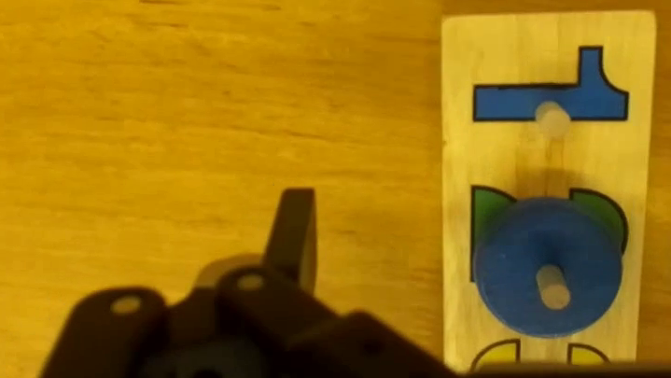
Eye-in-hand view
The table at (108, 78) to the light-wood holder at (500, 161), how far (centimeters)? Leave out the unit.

11.4

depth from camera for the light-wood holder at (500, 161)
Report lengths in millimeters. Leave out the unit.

183

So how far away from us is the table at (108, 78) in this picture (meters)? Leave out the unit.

0.200

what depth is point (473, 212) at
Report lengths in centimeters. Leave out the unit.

18.8

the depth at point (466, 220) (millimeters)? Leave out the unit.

189

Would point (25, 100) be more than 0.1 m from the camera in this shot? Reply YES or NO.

YES

